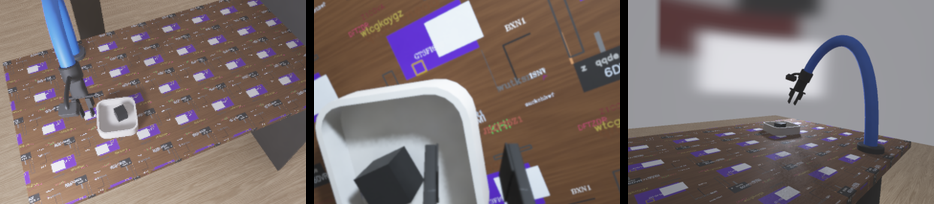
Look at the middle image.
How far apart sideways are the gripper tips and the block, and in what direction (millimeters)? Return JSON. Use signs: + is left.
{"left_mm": 56}
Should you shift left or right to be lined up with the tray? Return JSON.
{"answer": "left"}
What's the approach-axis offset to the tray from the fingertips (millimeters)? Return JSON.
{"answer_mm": 112}
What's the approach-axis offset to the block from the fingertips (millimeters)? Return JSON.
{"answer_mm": 65}
